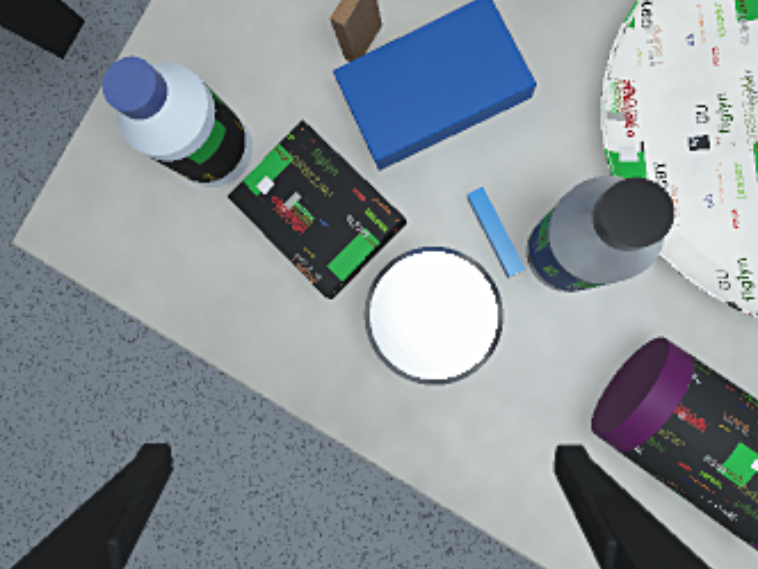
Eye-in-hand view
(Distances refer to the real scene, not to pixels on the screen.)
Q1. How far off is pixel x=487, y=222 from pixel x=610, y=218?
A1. 132 mm.

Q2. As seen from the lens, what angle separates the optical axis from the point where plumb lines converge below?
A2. 7 degrees.

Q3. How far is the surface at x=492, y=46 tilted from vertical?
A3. 90 degrees.

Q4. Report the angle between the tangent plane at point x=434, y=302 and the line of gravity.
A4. 90 degrees.

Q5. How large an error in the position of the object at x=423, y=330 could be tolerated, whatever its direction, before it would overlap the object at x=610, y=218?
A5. 28 mm.

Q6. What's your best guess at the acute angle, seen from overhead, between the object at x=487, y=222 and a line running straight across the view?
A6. 65 degrees.

